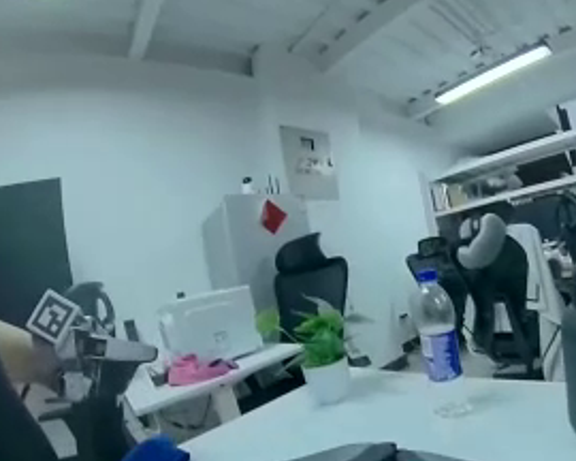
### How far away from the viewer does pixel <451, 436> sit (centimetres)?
36 centimetres.

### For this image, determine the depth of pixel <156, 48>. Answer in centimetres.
254 centimetres.

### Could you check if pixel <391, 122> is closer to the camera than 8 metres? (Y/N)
Y.

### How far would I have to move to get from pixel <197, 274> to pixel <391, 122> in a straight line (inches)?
108 inches.

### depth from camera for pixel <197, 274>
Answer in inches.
90 inches.

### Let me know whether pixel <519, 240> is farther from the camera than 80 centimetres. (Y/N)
Y.

